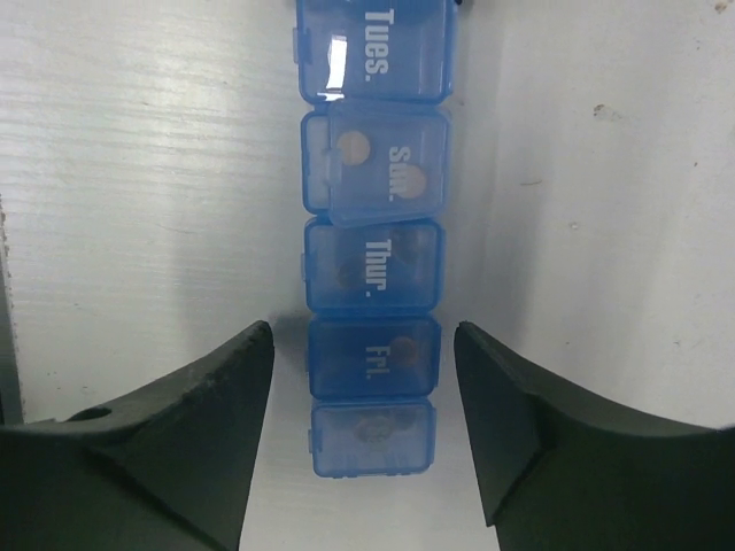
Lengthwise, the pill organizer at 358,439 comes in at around four centimetres.
